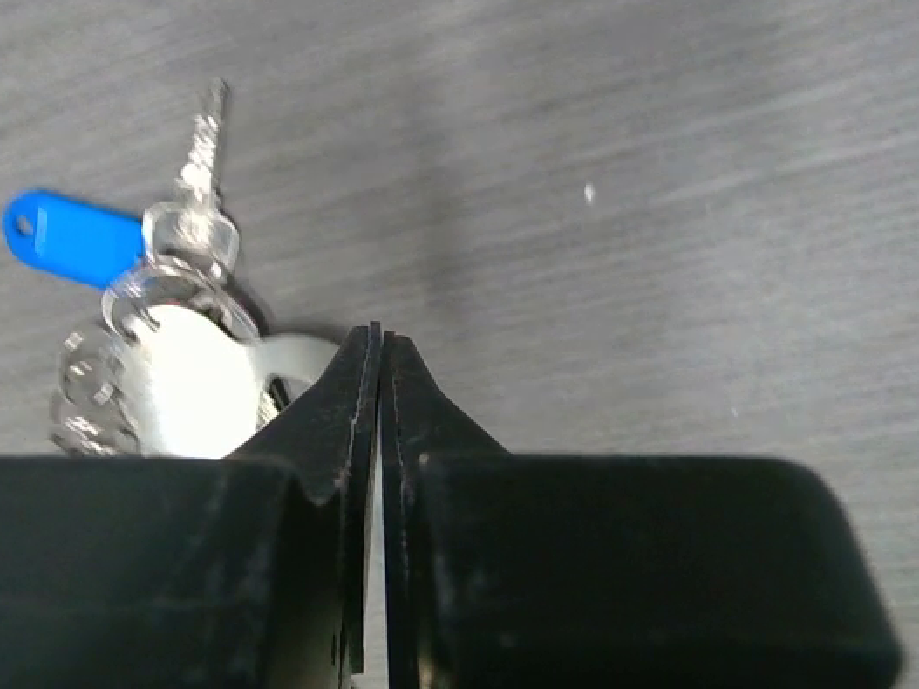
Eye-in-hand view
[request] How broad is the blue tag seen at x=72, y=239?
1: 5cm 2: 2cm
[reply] 2
